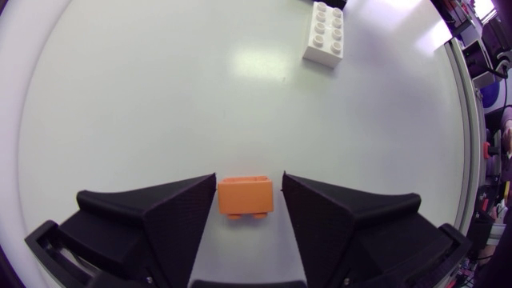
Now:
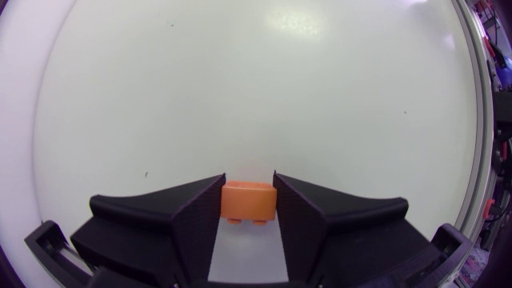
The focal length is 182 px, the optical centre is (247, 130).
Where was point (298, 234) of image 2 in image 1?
on the gripper
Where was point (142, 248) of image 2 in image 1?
on the gripper
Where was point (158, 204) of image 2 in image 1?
on the gripper
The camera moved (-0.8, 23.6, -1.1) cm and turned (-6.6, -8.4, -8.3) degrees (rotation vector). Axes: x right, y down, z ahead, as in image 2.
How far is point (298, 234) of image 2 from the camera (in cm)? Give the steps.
Same point in image 1: it moves with the camera, so can't triangulate
Depth by eye ≈ 6.2 cm
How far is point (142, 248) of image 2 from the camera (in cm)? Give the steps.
Same point in image 1: it moves with the camera, so can't triangulate
Depth by eye ≈ 3.6 cm
